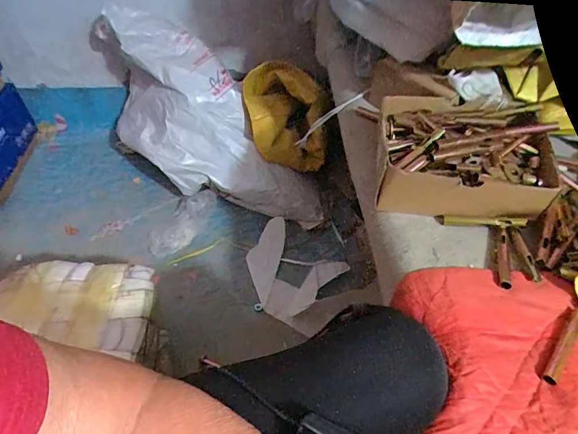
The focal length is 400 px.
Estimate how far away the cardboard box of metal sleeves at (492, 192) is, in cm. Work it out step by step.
Edges: (377, 156), (555, 164)
Actual size ≈ 21.9 cm
Size in the image = √((555 − 377)² + (164 − 156)²) = 178 px
Distance from the camera = focal length × actual size / size in the image = 400 × 21.9 / 178 = 49.2 cm
